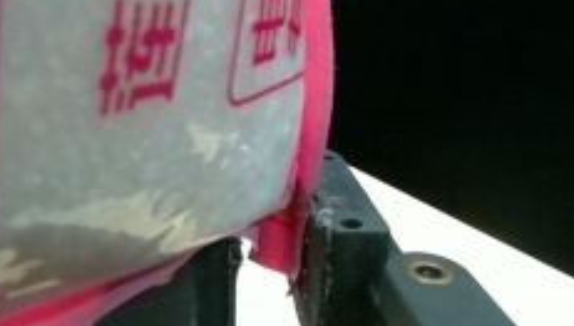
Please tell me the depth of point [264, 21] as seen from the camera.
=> 6.4 centimetres.
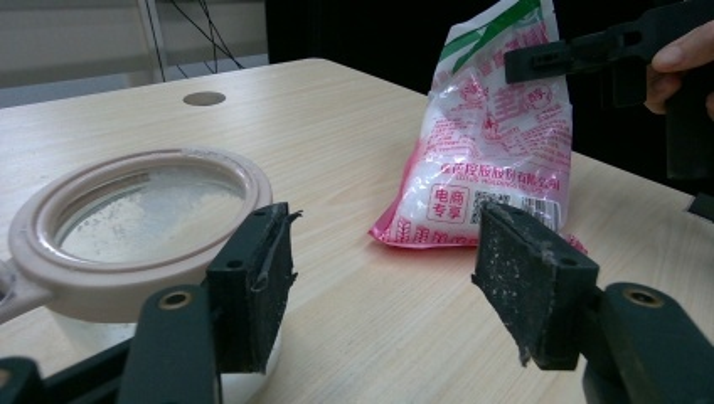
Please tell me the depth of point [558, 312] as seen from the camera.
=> 7.2 centimetres.
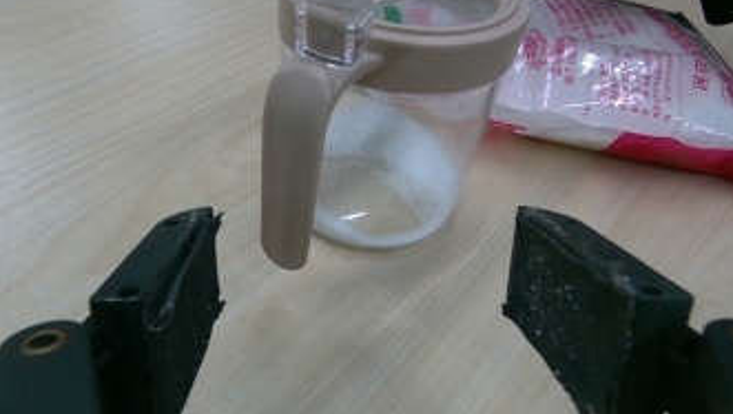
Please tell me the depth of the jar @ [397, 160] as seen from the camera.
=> 16.4 centimetres.
